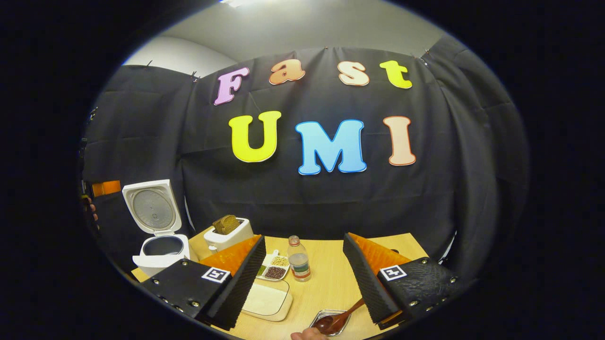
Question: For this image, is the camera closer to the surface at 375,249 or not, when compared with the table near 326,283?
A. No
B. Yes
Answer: B

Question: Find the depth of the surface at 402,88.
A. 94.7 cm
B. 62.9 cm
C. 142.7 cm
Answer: B

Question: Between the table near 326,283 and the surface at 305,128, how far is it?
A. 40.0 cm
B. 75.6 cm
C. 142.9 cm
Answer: B

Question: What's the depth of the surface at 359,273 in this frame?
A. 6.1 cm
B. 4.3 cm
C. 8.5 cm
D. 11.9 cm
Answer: C

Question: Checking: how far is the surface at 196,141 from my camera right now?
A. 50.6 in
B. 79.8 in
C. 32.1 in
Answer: C

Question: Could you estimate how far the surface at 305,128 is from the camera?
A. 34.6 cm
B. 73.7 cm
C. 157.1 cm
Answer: B

